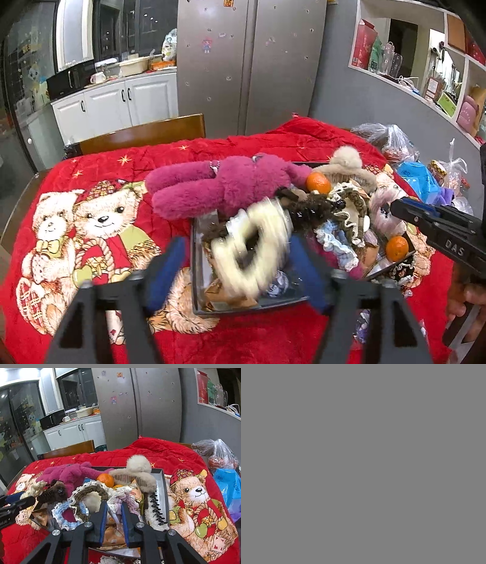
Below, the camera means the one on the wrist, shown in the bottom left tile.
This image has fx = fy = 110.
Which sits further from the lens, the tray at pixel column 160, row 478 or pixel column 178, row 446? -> Pixel column 178, row 446 is the farther one.
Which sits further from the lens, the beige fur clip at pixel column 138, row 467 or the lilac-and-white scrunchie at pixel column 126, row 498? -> The beige fur clip is the farther one.
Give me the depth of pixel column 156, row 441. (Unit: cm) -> It's roughly 40 centimetres from the lens.
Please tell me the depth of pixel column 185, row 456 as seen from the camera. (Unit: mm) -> Pixel column 185, row 456 sits about 349 millimetres away.
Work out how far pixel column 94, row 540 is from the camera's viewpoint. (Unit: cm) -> That's 6 centimetres.
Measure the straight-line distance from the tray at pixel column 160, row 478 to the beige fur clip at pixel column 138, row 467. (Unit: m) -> They're about 0.08 metres apart.
